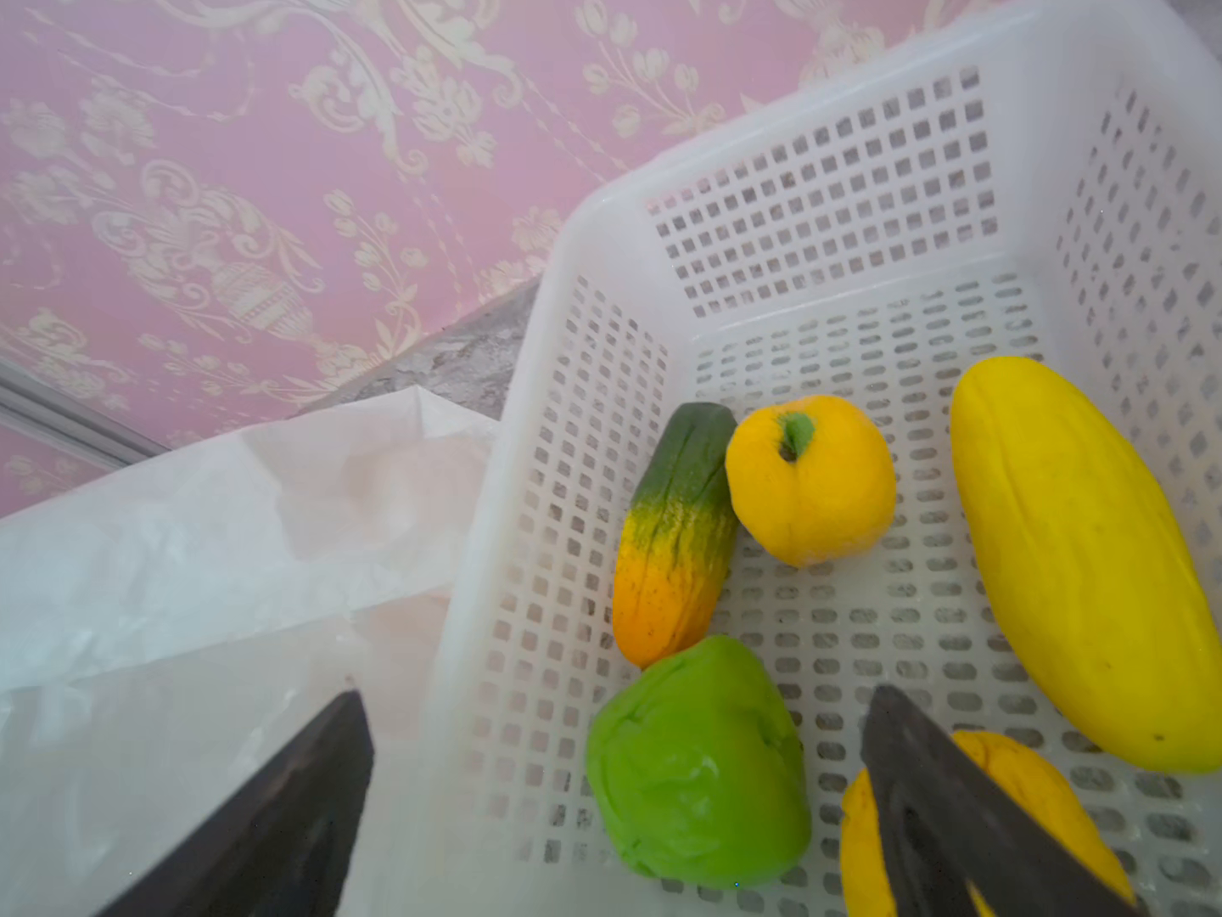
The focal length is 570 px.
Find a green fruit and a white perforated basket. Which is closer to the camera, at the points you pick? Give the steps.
Green fruit: at (702, 767), depth ≈ 18.0 cm
White perforated basket: at (850, 189), depth ≈ 28.9 cm
Comparison: 18.0 < 28.9
Closer: green fruit
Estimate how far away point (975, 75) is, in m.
0.248
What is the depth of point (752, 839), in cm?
17.5
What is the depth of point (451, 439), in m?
0.316
